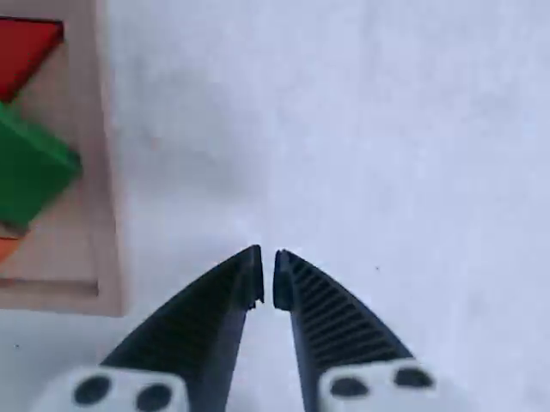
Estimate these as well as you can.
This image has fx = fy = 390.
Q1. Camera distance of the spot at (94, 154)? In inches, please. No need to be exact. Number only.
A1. 5

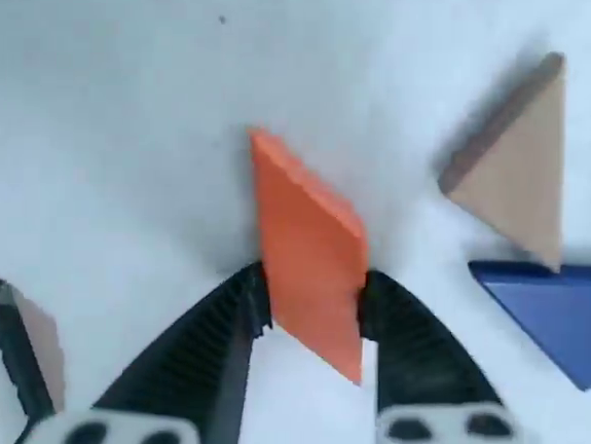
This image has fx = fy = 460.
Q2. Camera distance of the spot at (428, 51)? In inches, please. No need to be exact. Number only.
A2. 4

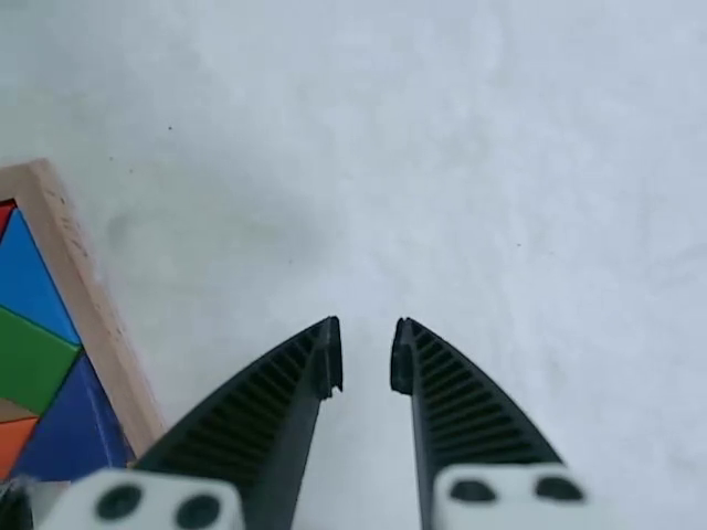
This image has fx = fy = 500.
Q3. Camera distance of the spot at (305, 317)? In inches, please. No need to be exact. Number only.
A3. 7

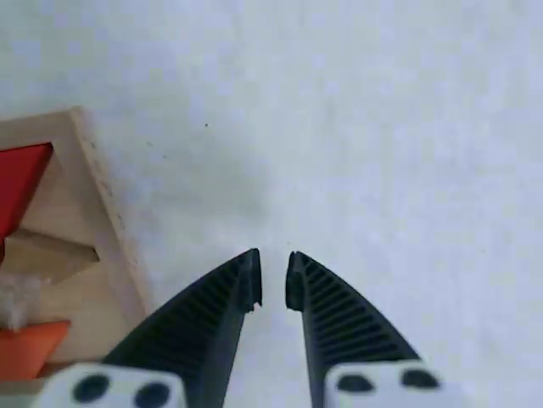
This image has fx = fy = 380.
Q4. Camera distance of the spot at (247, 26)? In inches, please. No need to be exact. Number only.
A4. 4

